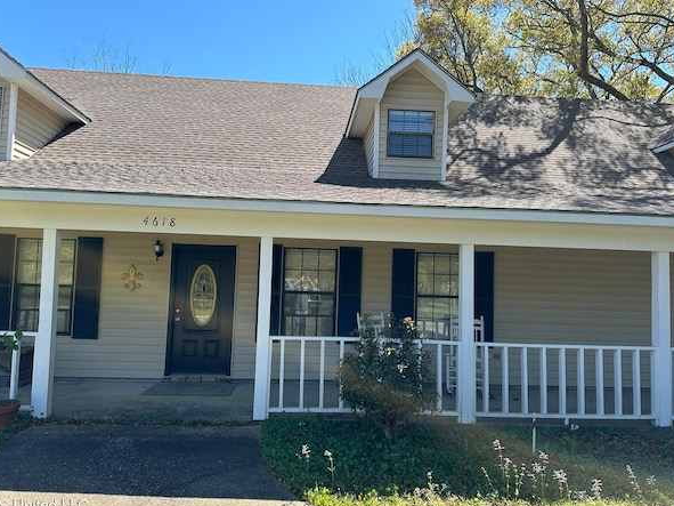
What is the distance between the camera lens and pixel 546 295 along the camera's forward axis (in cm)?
774

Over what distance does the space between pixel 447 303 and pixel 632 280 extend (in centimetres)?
312

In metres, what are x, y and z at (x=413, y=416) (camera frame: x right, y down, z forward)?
(0.78, 1.67, 4.84)

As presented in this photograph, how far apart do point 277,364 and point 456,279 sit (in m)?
3.19

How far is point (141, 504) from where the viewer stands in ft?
11.8

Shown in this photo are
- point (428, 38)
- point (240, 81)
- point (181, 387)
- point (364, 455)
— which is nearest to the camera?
point (364, 455)

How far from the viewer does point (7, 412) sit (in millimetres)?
5023

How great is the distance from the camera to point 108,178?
5780 mm

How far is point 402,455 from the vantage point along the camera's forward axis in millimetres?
4454

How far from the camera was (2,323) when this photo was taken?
7.20 metres

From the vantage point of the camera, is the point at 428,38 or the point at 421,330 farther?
the point at 428,38

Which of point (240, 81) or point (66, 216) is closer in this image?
point (66, 216)

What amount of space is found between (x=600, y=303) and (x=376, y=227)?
180 inches

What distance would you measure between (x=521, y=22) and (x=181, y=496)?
16.5 meters

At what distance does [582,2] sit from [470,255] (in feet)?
34.4

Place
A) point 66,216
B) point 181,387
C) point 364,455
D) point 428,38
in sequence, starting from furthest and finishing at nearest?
point 428,38 > point 181,387 > point 66,216 > point 364,455

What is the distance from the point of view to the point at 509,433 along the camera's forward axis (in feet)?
17.3

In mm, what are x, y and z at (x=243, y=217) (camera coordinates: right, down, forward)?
(-1094, -414, 5572)

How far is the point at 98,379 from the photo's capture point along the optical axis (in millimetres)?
7296

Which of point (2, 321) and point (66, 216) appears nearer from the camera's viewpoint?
point (66, 216)

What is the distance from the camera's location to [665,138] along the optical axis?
8.78m

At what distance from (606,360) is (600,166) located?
10.3 ft

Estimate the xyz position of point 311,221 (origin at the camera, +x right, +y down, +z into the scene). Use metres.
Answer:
(-0.29, -0.38, 5.58)
